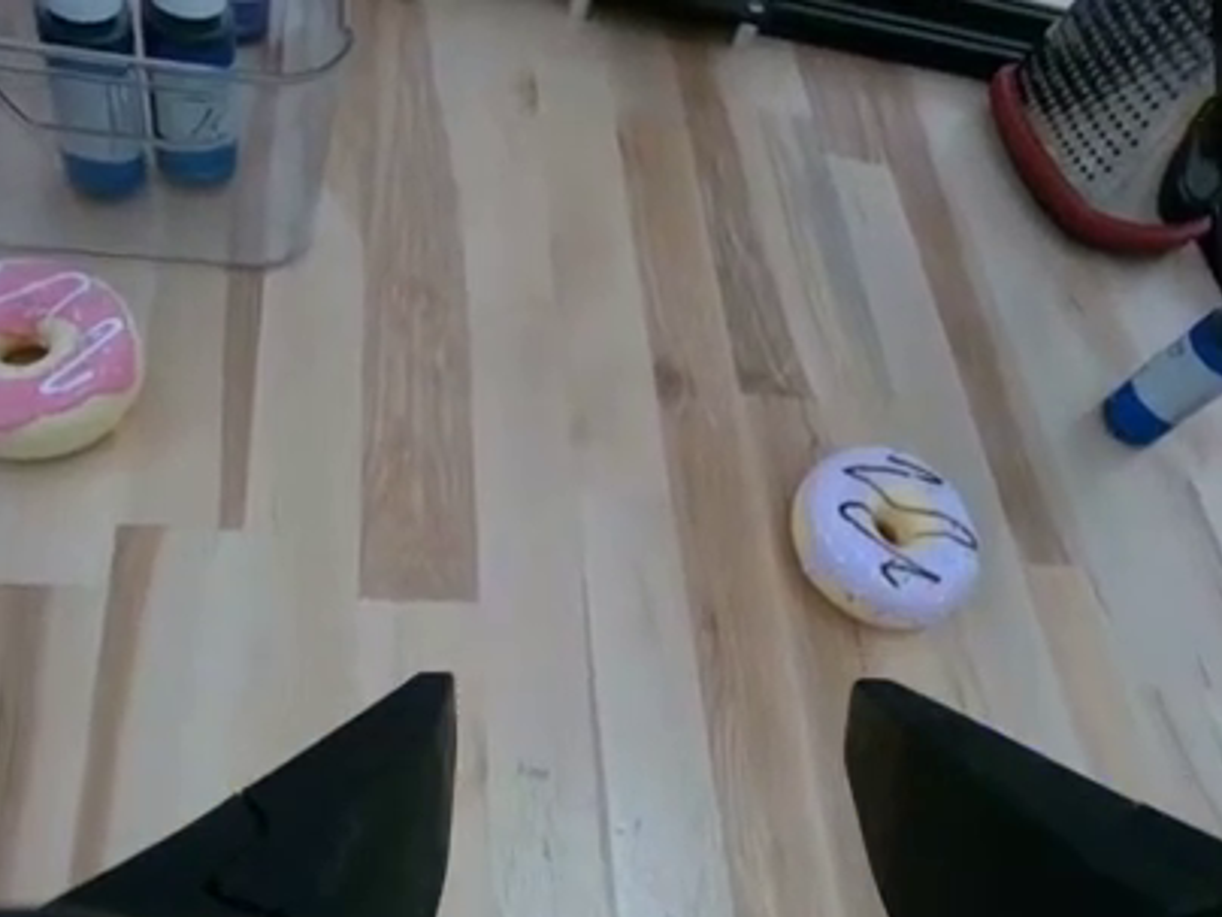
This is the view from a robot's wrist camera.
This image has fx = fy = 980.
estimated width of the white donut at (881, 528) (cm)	8.2
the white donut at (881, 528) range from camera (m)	0.430
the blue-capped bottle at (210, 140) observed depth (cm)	36.5
